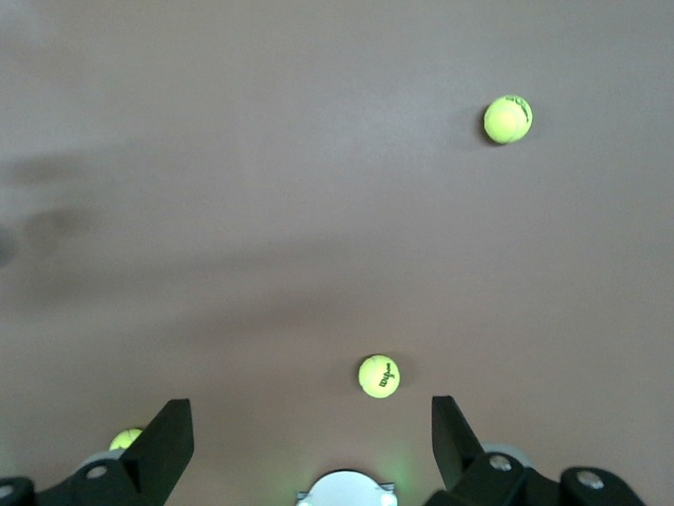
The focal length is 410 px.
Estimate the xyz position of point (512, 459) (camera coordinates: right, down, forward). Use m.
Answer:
(0.045, 0.053, 0.105)

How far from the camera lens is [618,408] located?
73.4 centimetres

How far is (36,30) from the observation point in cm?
61.6

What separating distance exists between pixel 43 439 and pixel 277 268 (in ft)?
1.844

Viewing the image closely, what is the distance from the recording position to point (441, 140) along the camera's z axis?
2.115ft

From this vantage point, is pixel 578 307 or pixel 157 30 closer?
pixel 157 30

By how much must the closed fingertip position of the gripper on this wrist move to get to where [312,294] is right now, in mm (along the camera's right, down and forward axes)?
(-35, 8, 534)

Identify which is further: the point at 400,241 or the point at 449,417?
the point at 400,241

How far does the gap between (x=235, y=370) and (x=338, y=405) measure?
0.645 ft

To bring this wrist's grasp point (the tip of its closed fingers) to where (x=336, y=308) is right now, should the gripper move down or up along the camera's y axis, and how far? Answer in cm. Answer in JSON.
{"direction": "down", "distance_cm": 3.2}

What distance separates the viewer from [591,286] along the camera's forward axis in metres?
0.688

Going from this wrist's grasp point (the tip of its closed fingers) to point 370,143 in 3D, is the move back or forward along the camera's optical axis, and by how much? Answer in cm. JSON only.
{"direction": "forward", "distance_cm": 48.3}

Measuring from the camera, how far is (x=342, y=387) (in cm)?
73.2

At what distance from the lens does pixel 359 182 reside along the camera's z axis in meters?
0.659

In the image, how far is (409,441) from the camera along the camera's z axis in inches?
29.65

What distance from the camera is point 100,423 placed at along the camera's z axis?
753mm

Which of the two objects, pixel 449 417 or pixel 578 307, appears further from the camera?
pixel 578 307

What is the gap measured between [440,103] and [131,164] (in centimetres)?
50.5

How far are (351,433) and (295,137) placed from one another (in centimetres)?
53.5

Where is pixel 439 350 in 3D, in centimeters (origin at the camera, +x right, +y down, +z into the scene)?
(17.7, 16.8, 71.6)

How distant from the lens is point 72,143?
65.1 cm

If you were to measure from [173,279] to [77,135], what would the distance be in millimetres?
275

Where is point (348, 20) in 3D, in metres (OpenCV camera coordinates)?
(0.013, -0.352, 0.609)

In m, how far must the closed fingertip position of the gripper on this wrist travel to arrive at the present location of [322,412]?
0.623

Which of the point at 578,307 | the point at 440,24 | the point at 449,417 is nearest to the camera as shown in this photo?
the point at 449,417

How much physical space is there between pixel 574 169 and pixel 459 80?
0.234m

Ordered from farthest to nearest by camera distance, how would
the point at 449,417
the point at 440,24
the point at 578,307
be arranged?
the point at 578,307, the point at 440,24, the point at 449,417
